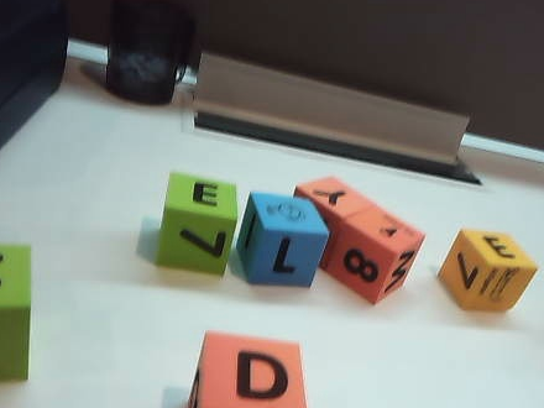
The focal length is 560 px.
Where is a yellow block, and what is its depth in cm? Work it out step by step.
Location: (486, 270)
Opposite edges: (448, 253), (523, 291)
Span in pixels = √((523 − 448)² + (291 − 253)²) = 84 px
Physical span ≈ 6.9 cm
Distance from the camera = focal length × physical span ÷ span in pixels = 560 × 6.9 ÷ 84 = 46.0 cm
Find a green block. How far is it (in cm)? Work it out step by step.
Location: (200, 221)
Opposite edges: (189, 270), (207, 179)
Span in pixels = √((207 − 189)² + (270 − 179)²) = 93 px
Physical span ≈ 6.9 cm
Distance from the camera = focal length × physical span ÷ span in pixels = 560 × 6.9 ÷ 93 = 41.5 cm
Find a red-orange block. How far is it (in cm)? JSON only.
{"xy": [246, 403], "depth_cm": 25.5}
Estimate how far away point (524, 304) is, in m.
0.509
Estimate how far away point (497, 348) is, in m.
0.442
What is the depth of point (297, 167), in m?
0.614
